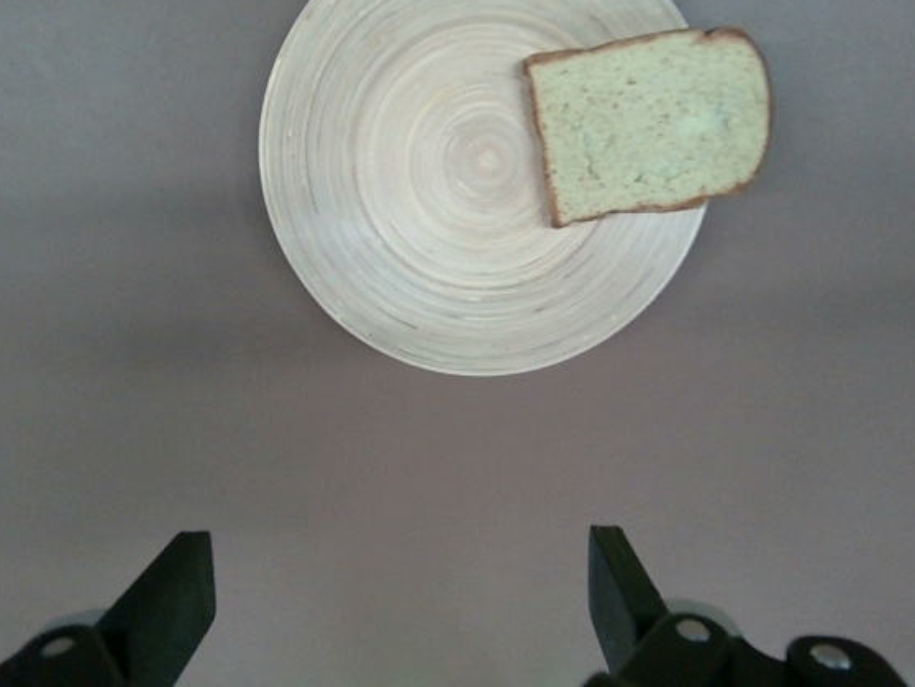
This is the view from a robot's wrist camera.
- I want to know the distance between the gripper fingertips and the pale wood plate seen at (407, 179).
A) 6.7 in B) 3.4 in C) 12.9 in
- C
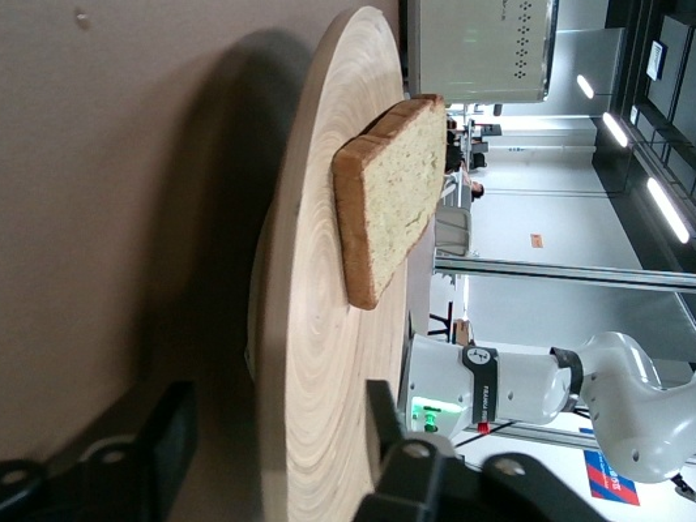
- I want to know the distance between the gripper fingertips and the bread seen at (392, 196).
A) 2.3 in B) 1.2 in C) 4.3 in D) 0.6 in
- C
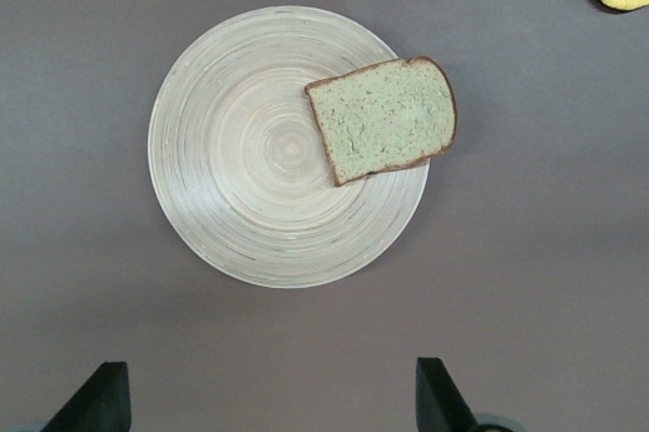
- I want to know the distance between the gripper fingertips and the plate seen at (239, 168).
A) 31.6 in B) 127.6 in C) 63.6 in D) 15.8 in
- D
